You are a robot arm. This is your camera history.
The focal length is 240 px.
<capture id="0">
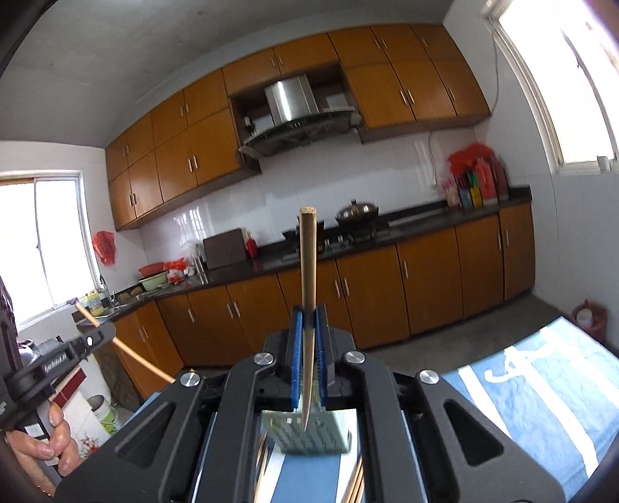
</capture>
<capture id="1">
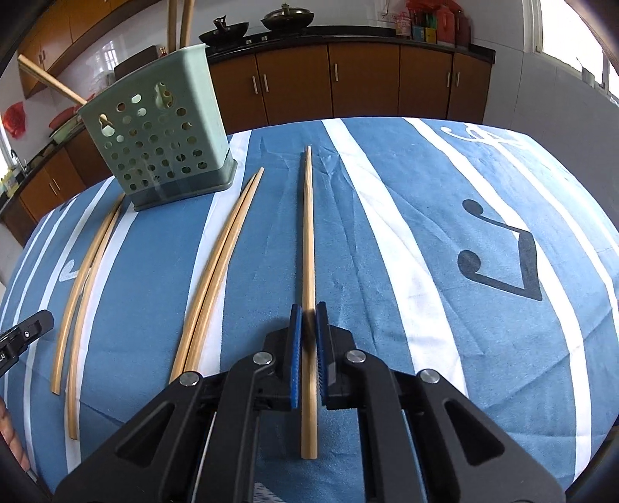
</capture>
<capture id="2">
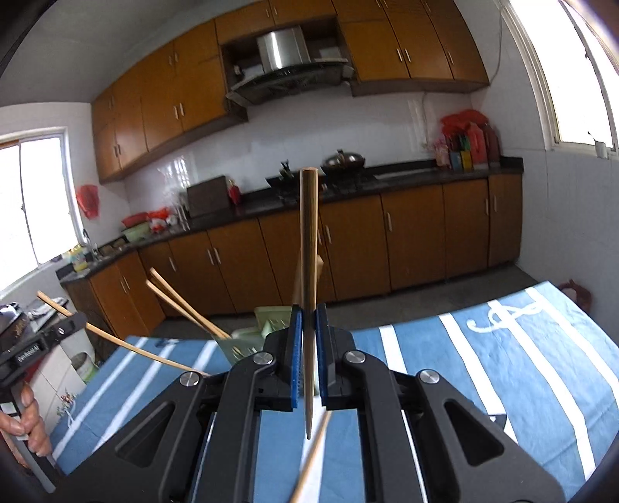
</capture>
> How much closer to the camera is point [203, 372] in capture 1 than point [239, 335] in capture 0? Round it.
5 feet.
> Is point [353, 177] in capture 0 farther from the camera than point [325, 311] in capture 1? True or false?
True.
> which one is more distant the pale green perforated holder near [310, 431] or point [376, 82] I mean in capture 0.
Point [376, 82].
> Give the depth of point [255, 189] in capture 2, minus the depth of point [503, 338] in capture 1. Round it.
6 feet.
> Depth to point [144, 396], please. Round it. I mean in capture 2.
1 foot.
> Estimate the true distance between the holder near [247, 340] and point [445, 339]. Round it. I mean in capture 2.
1 foot.
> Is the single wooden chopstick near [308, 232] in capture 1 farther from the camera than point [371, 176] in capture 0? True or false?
False.
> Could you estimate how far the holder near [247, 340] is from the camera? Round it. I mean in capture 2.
1 foot.
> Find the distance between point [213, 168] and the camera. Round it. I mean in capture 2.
6 feet.
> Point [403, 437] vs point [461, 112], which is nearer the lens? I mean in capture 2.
Point [403, 437].
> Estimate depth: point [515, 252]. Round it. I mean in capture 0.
4 feet.
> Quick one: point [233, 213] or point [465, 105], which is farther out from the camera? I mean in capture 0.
Point [233, 213].
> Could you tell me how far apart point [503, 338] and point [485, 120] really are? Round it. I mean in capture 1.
6 feet.
